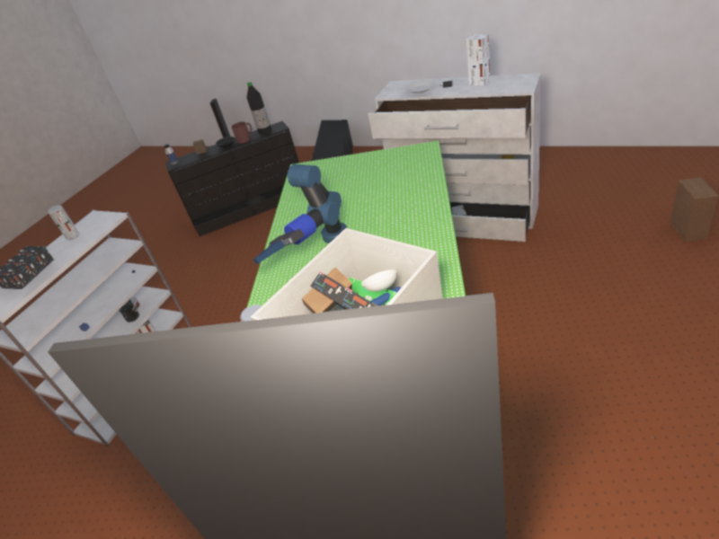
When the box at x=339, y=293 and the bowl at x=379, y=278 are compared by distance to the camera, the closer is the box.
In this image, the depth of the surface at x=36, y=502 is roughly 2.01 m.
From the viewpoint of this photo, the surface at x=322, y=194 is 1.66 m away.
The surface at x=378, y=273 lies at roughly 1.49 m from the camera.
